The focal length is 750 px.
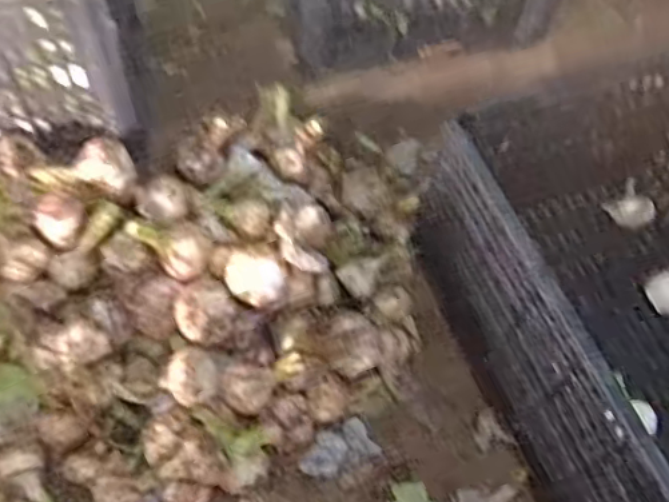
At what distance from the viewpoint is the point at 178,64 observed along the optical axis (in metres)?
0.832

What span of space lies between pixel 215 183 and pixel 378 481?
0.355 meters

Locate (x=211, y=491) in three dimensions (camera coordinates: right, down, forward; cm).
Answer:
(-11.7, 22.6, 69.5)

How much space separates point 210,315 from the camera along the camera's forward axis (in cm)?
70.2

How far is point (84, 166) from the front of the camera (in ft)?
2.335

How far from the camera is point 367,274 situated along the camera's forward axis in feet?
2.657

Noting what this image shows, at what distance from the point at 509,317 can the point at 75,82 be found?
1.538 ft

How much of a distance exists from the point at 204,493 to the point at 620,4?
76.6cm

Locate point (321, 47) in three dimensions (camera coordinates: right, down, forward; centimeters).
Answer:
(-1.7, -22.1, 81.1)

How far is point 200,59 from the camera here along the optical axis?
0.834 meters

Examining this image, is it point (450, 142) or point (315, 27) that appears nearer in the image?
point (450, 142)

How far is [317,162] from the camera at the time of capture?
841mm

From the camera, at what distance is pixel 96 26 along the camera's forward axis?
1.989 ft

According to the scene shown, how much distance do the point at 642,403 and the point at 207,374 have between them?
434mm

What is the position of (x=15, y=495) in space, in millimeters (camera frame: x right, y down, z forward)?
(-300, 229, 684)

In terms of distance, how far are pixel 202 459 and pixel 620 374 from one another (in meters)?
0.428

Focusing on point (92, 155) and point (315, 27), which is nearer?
point (92, 155)

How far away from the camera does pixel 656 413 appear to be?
75.9cm

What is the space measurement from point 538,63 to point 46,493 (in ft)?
2.348

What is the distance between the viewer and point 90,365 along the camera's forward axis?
0.708m
